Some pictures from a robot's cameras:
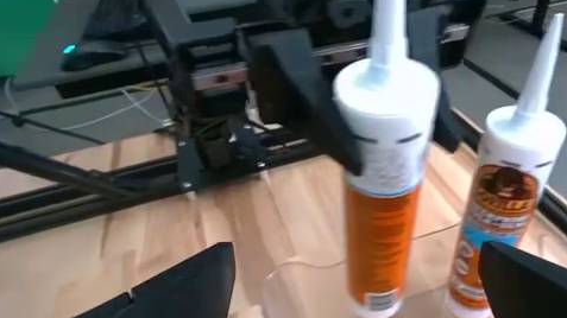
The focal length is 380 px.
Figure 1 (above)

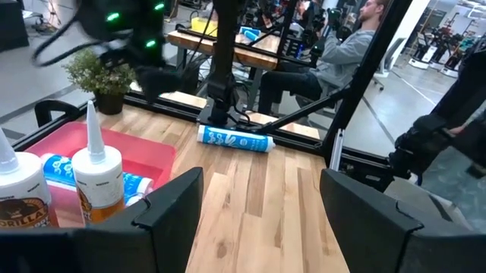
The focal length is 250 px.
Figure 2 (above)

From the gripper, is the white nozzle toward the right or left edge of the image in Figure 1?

right

